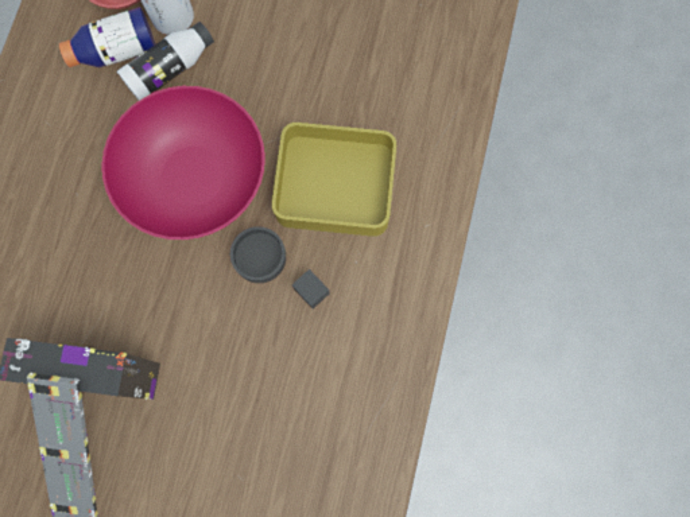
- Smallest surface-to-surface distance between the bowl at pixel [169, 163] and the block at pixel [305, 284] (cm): 10
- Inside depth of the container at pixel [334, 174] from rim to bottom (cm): 3
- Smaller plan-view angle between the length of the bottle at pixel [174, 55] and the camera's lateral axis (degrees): 39
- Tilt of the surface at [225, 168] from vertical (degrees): 84
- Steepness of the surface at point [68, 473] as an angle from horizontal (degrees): 43
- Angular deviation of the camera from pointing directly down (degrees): 13
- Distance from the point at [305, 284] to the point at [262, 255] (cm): 7
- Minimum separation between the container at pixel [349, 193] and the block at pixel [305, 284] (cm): 5
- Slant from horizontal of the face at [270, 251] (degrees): 0
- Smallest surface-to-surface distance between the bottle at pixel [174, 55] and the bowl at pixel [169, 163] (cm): 3
